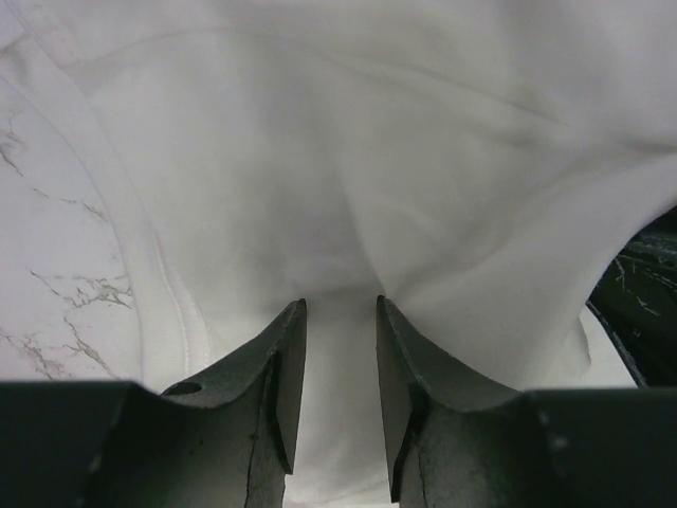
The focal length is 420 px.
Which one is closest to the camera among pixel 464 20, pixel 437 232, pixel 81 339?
pixel 464 20

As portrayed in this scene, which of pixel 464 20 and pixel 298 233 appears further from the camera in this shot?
pixel 298 233

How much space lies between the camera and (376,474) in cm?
18.4

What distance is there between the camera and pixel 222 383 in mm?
76

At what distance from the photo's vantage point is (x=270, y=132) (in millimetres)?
129

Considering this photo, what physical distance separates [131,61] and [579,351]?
18.4cm

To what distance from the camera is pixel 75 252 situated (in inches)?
6.09

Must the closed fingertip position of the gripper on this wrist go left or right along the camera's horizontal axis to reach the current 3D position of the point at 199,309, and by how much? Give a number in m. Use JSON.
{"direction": "left", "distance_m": 0.054}

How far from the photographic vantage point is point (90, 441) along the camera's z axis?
0.031m

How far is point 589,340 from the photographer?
154 mm

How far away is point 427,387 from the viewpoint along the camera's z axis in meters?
0.072

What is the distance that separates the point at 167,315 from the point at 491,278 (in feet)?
0.399

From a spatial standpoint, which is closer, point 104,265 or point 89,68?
point 89,68

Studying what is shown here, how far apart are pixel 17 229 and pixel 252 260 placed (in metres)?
0.090

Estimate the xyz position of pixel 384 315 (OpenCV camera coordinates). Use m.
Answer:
(0.012, 0.018, 0.125)

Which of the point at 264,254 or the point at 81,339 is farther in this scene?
the point at 81,339

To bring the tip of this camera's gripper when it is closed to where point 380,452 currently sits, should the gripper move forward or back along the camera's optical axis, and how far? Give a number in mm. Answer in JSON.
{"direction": "forward", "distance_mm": 30}

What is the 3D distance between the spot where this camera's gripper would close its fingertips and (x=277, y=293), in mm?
23

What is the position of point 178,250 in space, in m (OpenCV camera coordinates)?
(-0.060, -0.002, 0.149)

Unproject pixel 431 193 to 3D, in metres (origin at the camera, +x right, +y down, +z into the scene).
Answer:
(0.028, -0.020, 0.133)

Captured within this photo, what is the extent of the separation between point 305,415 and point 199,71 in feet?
0.445

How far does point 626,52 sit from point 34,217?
0.658ft

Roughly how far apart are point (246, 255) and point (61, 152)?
7.2 centimetres

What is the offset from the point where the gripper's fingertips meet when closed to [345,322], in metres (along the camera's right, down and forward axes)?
(0.002, 0.006, 0.005)

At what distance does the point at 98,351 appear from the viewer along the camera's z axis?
0.171 metres

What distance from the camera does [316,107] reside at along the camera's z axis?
0.411 ft

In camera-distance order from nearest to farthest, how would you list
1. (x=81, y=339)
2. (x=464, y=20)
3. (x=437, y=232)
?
(x=464, y=20) < (x=437, y=232) < (x=81, y=339)
